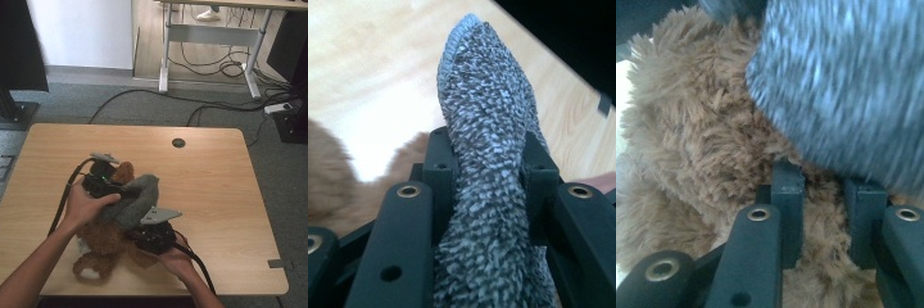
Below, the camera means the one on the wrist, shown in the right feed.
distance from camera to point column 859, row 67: 8.7 cm
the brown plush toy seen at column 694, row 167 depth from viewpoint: 9.7 cm
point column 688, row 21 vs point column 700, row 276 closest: point column 700, row 276
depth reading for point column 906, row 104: 8.5 cm
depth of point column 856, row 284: 8.5 cm
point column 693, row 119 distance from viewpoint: 9.6 cm
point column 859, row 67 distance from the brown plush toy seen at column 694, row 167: 6.4 cm
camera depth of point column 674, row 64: 10.4 cm
